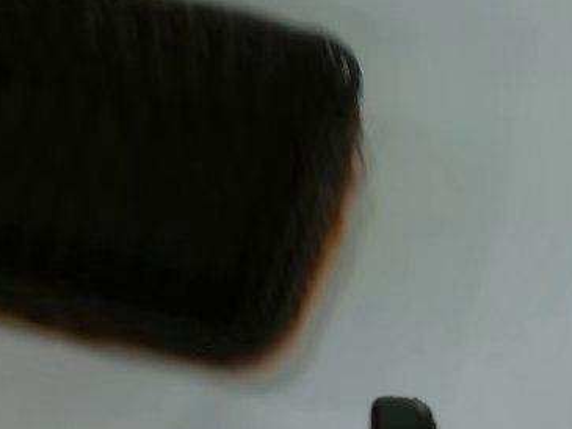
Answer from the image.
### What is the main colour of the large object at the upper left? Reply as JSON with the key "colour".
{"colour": "black"}

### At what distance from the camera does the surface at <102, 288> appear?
roughly 0.614 metres

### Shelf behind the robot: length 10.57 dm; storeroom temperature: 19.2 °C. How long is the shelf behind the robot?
The shelf behind the robot is 10.57 dm long.

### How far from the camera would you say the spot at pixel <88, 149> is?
roughly 0.640 metres

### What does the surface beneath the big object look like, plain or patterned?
Plain and smooth

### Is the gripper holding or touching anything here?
No, the dark tip at the bottom edge doesn't appear to be holding or touching anything.

